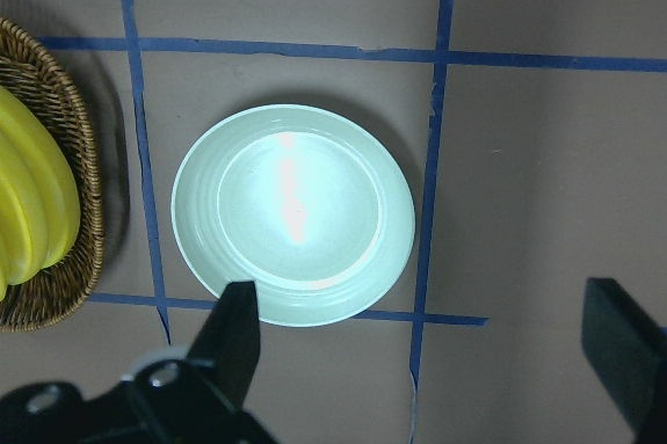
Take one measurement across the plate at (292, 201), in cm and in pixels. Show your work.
Physical size ≈ 19.4 cm
Edge pixels: (186, 157), (402, 270)
Size in the image = √((402 − 186)² + (270 − 157)²) = 244 px
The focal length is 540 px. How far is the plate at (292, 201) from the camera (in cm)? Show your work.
Distance = focal length × physical size ÷ size in the image = 540 × 19.4 ÷ 244 = 42.9 cm
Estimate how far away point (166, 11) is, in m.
0.409
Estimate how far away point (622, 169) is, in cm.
43.5
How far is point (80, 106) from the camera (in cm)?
39.8
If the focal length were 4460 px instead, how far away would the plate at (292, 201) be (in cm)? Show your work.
Distance = focal length × physical size ÷ size in the image = 4460 × 19.4 ÷ 244 = 354.6 cm
